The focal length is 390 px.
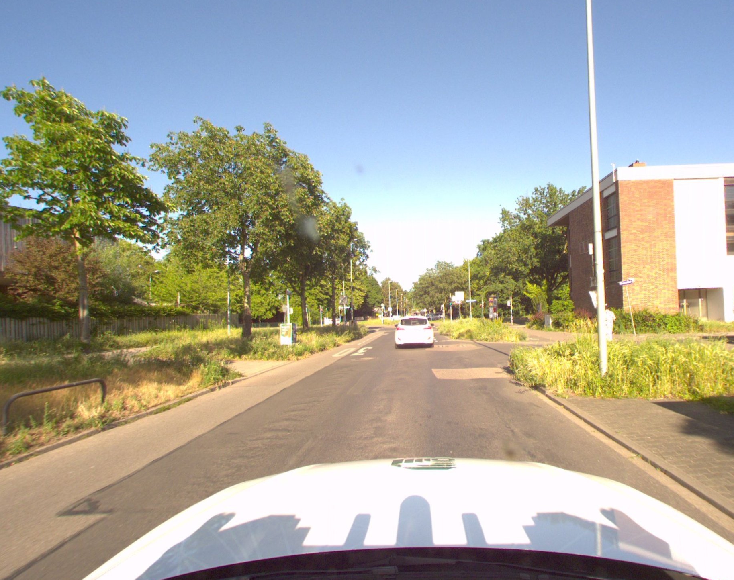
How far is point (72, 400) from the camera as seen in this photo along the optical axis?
23.6 ft

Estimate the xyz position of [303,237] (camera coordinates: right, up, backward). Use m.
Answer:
(-2.76, 2.31, -18.48)

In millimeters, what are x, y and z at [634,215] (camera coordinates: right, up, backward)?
(17080, 4705, -22992)

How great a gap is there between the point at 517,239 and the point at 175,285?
108 feet

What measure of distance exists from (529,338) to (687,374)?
14620mm

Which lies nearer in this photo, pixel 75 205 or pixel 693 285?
pixel 75 205

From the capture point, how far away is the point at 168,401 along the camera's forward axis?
313 inches

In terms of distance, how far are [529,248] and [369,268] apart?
17.1 m

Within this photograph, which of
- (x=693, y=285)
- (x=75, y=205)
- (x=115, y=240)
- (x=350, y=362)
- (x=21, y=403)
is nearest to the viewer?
(x=21, y=403)

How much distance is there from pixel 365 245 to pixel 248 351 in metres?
22.6

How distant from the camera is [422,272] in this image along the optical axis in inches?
3010

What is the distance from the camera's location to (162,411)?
7281 mm

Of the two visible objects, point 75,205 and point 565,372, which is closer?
point 565,372

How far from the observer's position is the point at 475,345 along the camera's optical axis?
17.7m

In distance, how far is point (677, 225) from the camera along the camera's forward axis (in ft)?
74.3

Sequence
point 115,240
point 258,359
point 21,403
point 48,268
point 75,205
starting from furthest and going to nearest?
point 48,268
point 258,359
point 115,240
point 75,205
point 21,403

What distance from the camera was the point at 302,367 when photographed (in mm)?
12589

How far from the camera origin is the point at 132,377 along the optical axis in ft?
28.8

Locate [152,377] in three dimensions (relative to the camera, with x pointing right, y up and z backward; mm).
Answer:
(-4501, -1881, -8972)

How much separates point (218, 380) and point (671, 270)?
1040 inches

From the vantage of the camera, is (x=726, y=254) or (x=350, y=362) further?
(x=726, y=254)

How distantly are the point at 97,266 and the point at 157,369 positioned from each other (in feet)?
51.1

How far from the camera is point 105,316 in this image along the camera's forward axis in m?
22.8
